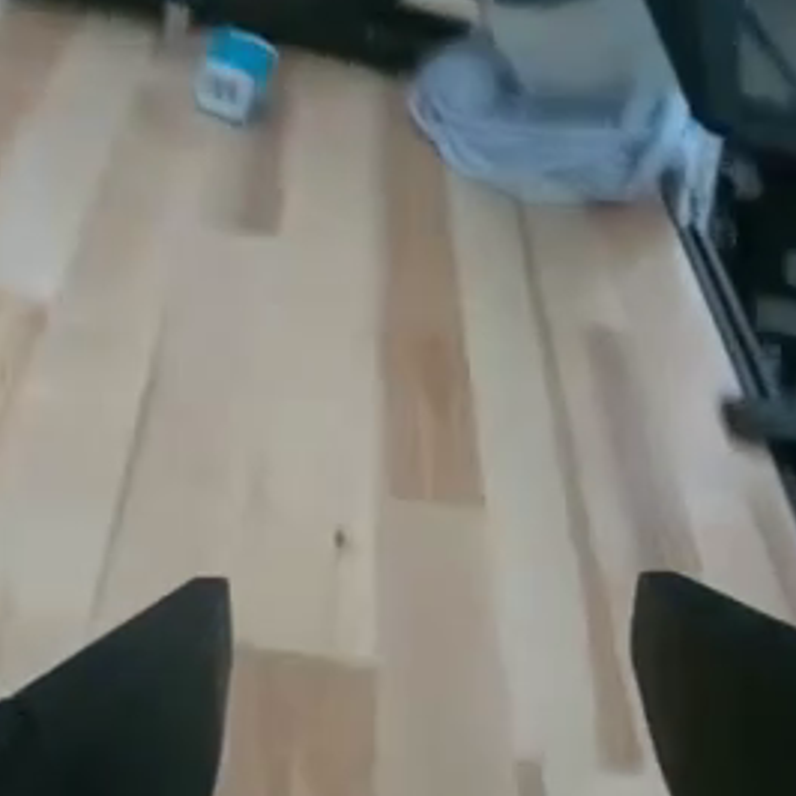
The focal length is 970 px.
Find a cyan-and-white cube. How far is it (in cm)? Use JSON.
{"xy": [240, 55], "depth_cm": 52.2}
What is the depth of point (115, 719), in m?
0.070
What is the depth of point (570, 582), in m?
0.356
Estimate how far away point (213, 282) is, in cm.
43.0
